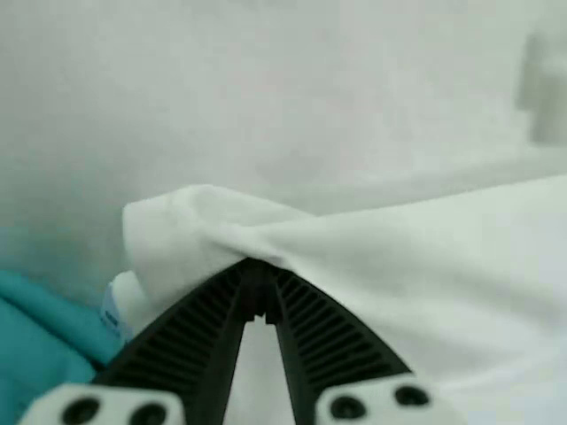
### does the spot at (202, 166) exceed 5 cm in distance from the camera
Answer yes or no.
yes

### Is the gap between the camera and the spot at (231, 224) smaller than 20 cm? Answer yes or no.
yes

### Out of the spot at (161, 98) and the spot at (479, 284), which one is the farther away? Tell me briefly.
The spot at (479, 284) is farther.

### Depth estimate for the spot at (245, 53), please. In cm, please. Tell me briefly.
Looks like 9.9 cm.

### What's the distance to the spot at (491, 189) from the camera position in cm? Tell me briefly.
The depth is 12.0 cm.

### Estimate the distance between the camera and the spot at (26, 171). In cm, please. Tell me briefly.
I'd estimate 10.9 cm.

